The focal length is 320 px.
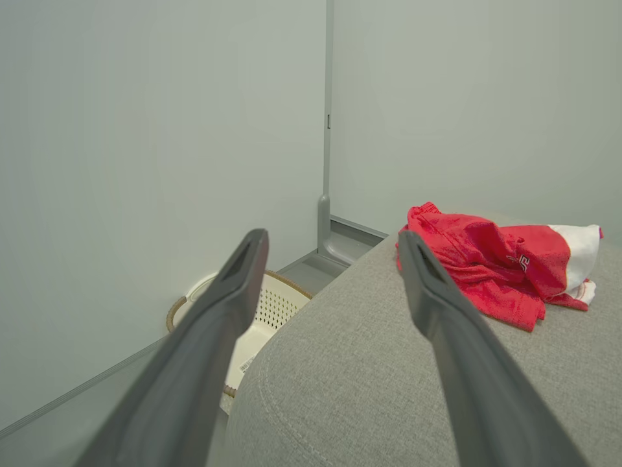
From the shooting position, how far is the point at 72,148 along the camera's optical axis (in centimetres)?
43.2

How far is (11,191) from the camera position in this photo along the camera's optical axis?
40.0 centimetres

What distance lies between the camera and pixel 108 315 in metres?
0.55

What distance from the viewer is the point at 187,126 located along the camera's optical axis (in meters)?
0.54

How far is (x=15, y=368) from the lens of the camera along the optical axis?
47.1cm

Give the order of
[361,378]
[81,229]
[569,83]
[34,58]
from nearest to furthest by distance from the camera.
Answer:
[361,378], [34,58], [81,229], [569,83]

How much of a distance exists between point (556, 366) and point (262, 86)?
0.62 meters

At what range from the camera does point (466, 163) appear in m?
0.80

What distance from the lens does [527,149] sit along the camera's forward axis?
70.3 centimetres

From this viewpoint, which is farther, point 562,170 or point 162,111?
point 562,170

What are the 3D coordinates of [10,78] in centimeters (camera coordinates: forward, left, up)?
(36.1, 35.5, 18.3)

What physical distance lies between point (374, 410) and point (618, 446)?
6.66 inches

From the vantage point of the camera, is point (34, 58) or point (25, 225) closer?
point (34, 58)

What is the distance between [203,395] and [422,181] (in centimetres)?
91.5

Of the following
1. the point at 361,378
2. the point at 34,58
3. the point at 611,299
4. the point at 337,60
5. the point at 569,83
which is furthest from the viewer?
the point at 337,60

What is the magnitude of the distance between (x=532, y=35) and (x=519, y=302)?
0.64m

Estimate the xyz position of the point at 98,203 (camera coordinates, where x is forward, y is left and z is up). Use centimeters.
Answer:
(47.9, 31.9, 4.5)

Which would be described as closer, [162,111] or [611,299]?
[611,299]

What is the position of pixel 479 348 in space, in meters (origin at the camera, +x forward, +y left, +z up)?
(0.064, -0.035, -0.024)

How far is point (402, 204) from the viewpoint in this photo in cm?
95.9

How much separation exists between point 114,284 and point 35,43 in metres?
0.36

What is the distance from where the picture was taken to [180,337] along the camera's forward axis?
0.229 feet

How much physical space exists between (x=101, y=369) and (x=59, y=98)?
1.495 ft
